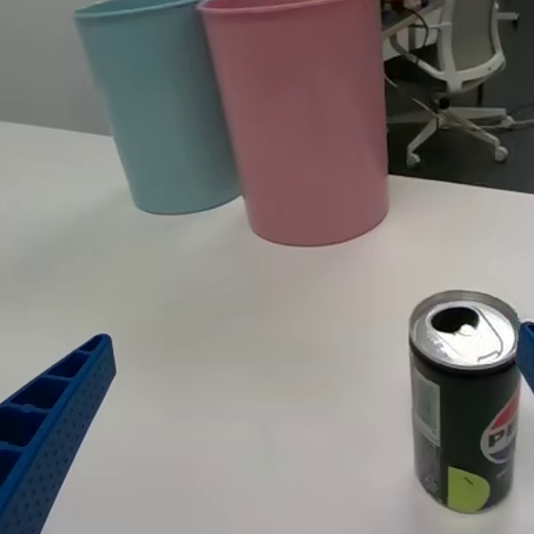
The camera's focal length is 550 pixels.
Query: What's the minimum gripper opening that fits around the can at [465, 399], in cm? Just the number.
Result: 5.0
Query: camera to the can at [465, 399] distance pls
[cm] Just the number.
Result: 23.6
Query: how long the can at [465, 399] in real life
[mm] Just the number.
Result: 113
